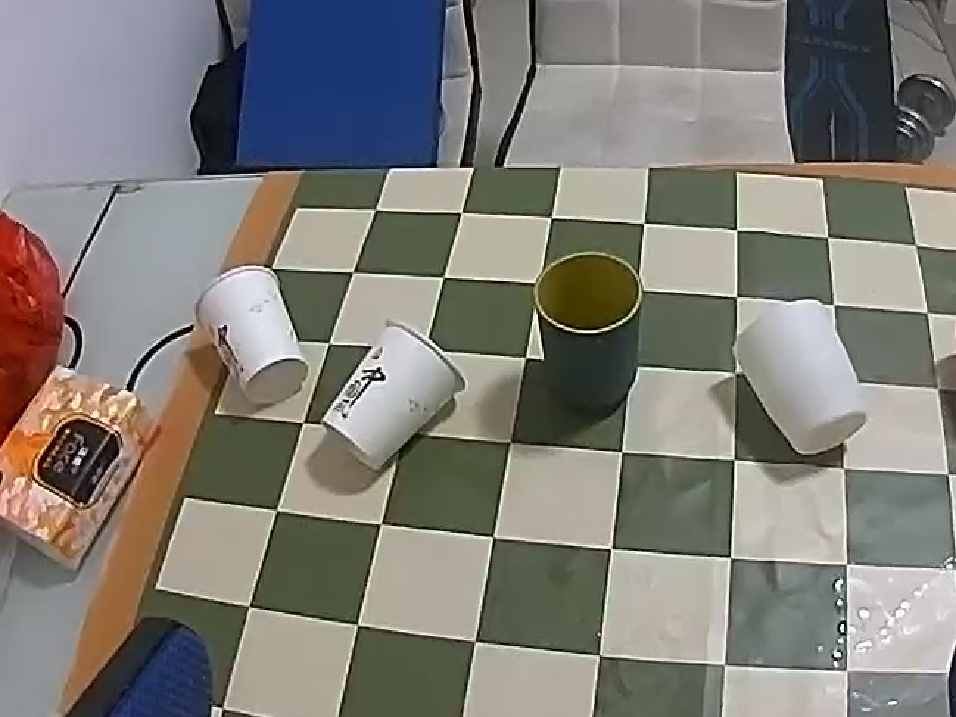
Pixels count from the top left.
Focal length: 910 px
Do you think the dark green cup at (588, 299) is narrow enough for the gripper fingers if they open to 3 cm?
Nope
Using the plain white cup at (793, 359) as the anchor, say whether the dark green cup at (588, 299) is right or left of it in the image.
Left
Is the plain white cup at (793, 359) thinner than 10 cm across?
Yep
